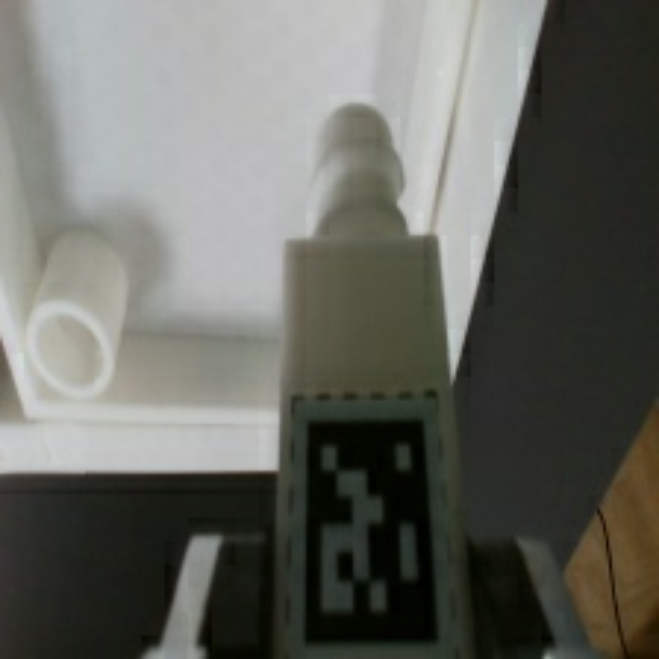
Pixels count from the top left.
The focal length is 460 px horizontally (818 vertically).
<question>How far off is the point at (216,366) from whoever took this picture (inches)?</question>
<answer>Approximately 8.6 in.</answer>
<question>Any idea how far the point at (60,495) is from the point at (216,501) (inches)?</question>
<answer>I get 3.5 in.</answer>
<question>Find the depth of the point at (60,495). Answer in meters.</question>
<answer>Roughly 0.272 m from the viewpoint.</answer>
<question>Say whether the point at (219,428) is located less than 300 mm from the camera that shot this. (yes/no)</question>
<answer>Yes</answer>
